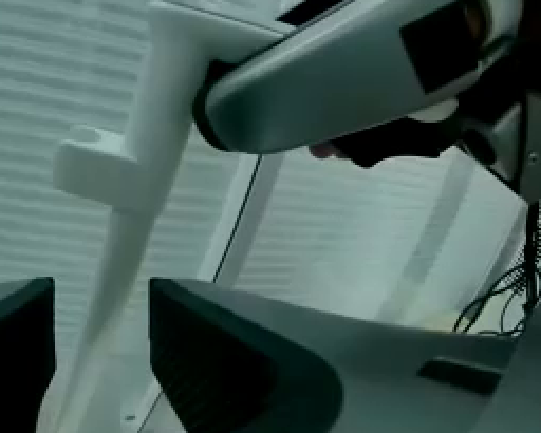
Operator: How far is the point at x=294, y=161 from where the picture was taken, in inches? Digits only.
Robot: 18.7
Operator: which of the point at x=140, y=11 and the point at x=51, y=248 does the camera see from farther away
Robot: point at x=51, y=248
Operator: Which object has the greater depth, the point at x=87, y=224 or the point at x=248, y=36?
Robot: point at x=87, y=224
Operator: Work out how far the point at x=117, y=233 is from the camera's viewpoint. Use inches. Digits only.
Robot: 4.3
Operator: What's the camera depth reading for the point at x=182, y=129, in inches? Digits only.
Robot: 3.8
